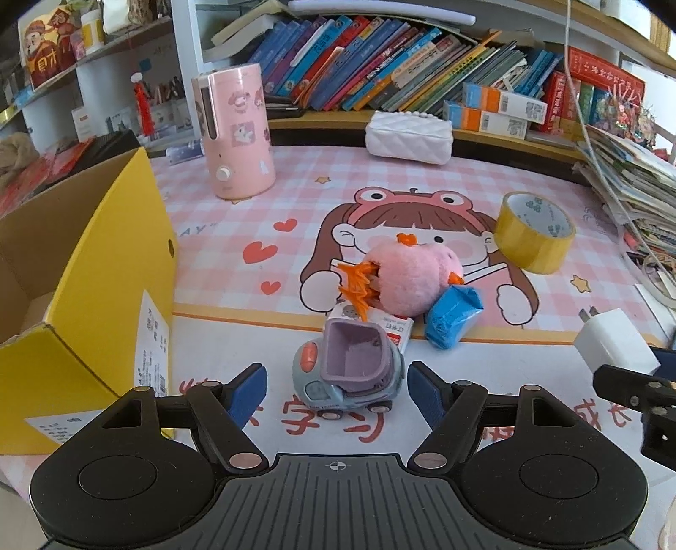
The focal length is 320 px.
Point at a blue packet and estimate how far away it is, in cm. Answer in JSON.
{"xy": [452, 315], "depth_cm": 18.8}
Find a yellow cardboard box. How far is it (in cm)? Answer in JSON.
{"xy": [123, 270], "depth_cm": 15.6}
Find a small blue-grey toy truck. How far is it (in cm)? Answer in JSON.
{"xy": [348, 372], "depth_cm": 15.3}
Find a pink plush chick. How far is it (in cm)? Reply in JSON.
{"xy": [412, 277], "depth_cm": 19.4}
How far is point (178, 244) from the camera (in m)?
0.298
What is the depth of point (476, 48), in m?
0.364
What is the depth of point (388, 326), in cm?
20.1
